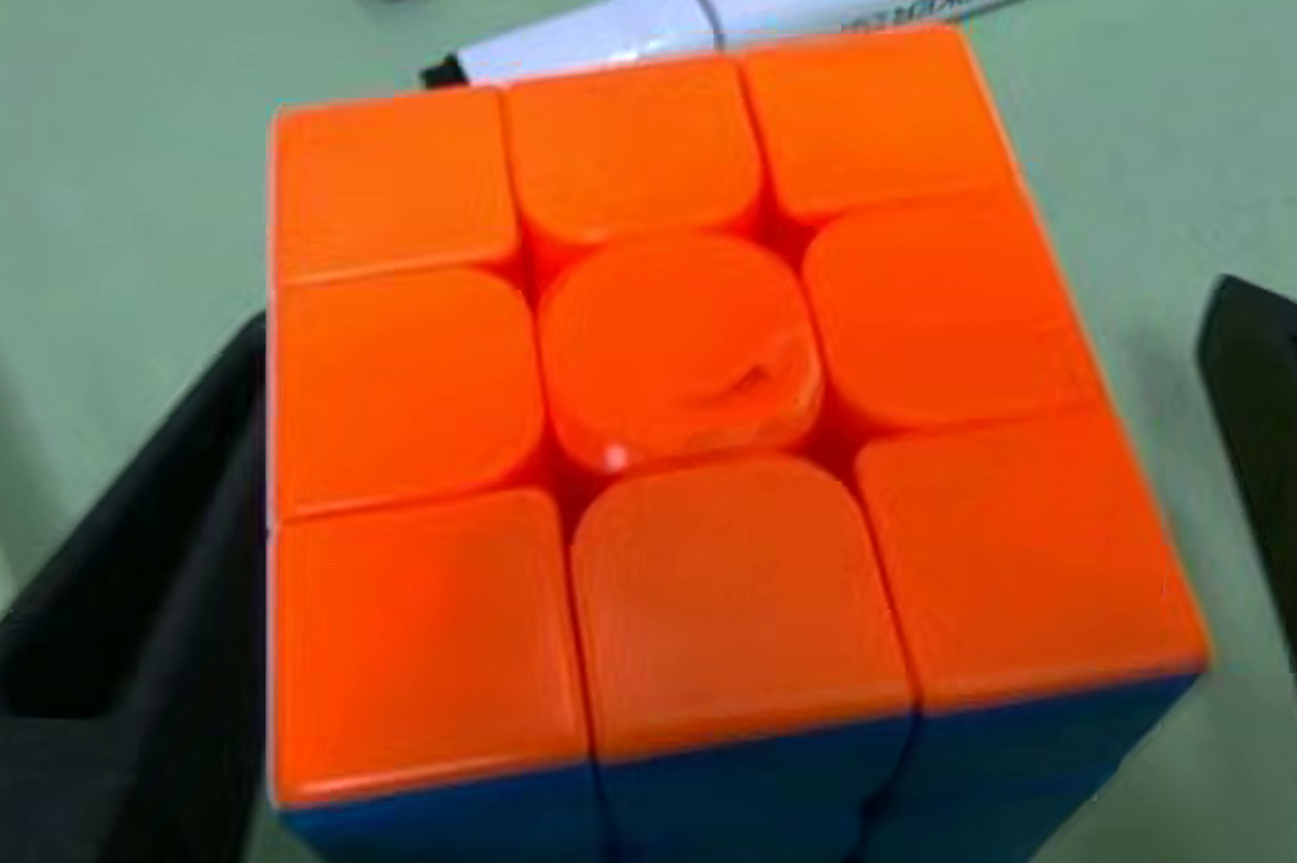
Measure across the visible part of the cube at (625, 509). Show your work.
Actual span ≈ 5.4 cm
Opposite edges: (270, 557), (1125, 442)
Span in pixels = √((1125 - 270)² + (557 - 442)²) = 863 px
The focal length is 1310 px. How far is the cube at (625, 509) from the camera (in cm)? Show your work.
Depth = focal length × actual span / span in pixels = 1310 × 5.4 / 863 = 8.2 cm
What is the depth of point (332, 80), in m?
0.181
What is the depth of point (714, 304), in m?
0.088
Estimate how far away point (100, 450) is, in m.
0.149
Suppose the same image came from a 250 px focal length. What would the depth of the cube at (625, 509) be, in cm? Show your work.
Depth = focal length × actual span / span in pixels = 250 × 5.4 / 863 = 1.6 cm
